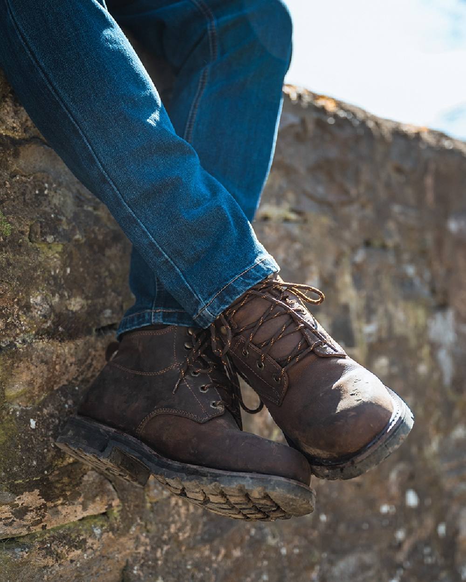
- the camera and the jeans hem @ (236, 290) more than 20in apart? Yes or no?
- yes
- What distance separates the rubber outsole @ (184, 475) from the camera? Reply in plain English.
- In camera coordinates, the rubber outsole @ (184, 475) has a depth of 35.2in.
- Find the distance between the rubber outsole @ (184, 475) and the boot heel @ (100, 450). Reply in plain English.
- Between the rubber outsole @ (184, 475) and the boot heel @ (100, 450), the distance is 4.0in.
